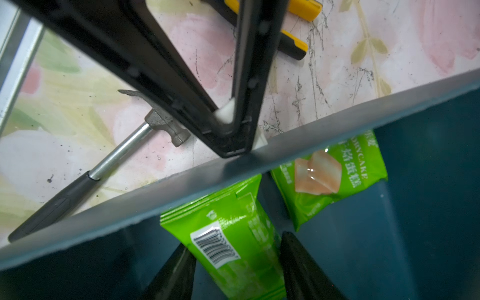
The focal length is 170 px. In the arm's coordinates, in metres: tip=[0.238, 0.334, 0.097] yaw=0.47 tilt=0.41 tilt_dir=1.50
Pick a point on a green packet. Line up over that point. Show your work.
Green packet: pixel (228, 241)
Going straight down, the gripper lands at: (238, 243)
Offset right in the image ≈ -0.008 m
Offset up in the image ≈ 0.012 m
Image right, in the arm's axes = (cos(yaw), sin(yaw)) = (cos(0.47), sin(0.47)) = (0.892, 0.453)
Image up, in the arm's axes = (-sin(yaw), cos(yaw)) = (-0.453, 0.892)
Move = offset right * image right + offset up * image up = -0.008 * (0.892, 0.453) + 0.012 * (-0.453, 0.892) = (-0.013, 0.007) m
Target = tip + move = (0.238, 0.334) + (-0.013, 0.007) = (0.225, 0.341) m
Length of the move = sqrt((-0.013)^2 + 0.007^2) = 0.015 m
Lined up already (within 0.02 m)? 0.015 < 0.02, so yes
